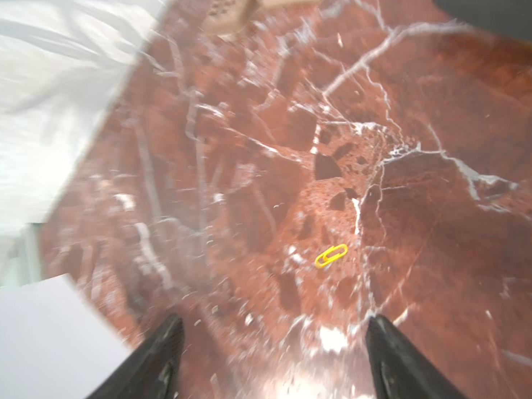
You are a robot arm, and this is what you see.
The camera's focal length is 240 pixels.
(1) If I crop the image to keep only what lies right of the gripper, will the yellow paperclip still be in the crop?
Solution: yes
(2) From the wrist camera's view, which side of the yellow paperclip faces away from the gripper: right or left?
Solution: right
